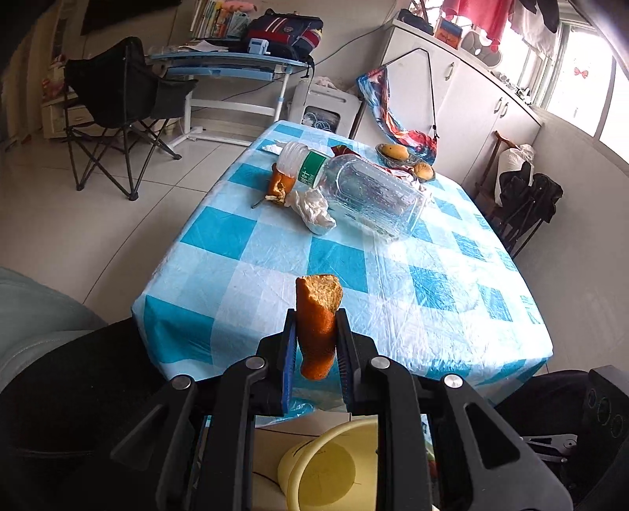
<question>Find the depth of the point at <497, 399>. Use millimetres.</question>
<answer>242mm.</answer>
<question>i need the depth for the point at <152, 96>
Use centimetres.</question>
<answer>61.1cm.</answer>
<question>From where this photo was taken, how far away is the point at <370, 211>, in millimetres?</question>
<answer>226mm.</answer>
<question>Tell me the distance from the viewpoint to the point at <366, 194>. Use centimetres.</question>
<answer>22.5cm.</answer>
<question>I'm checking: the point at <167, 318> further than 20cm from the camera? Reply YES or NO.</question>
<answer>NO.</answer>
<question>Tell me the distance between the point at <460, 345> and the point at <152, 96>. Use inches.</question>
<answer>43.0in.</answer>
